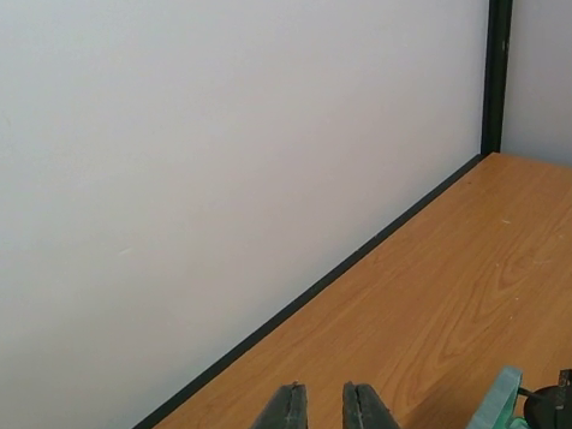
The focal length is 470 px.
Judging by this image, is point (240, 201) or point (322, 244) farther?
point (322, 244)

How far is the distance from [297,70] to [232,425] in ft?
1.301

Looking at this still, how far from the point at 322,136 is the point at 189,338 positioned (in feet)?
0.965

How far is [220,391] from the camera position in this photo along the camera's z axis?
528mm

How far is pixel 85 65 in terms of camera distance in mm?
390

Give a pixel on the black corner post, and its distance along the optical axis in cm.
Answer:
(496, 48), 82.9 cm

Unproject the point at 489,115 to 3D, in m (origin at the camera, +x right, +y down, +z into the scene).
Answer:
(0.393, -0.190, 0.892)

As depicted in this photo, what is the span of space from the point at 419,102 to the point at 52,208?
0.547 meters

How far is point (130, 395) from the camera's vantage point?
507mm

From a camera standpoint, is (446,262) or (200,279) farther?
(446,262)

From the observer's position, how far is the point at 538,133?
853 mm

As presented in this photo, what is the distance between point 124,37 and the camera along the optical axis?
405 mm

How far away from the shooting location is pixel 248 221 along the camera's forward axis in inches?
21.84

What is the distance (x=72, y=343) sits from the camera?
0.445 meters

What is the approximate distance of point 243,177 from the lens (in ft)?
1.744

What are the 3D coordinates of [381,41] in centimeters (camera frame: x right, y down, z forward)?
(12.8, -22.9, 62.9)

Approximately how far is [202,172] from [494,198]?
0.502 metres

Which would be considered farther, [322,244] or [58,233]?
[322,244]
